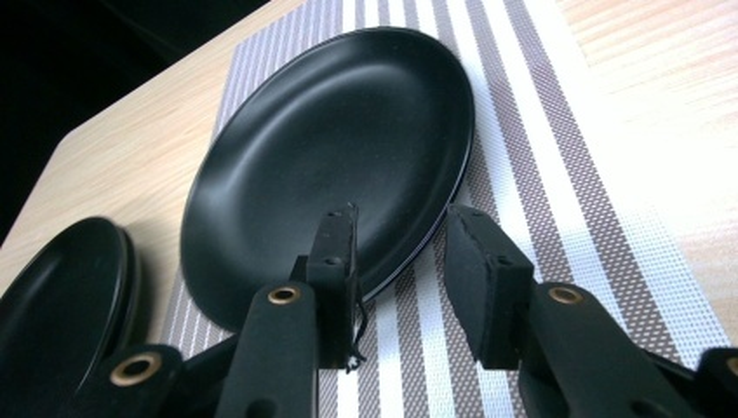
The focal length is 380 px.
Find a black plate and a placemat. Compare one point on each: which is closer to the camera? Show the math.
Black plate: pixel (348, 131), depth ~ 25.7 cm
Placemat: pixel (587, 230), depth ~ 15.6 cm
Compare the depths: 15.6 < 25.7
Closer to the camera: placemat
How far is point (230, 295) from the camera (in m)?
0.22
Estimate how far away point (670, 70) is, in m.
0.17
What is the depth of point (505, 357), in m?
0.08
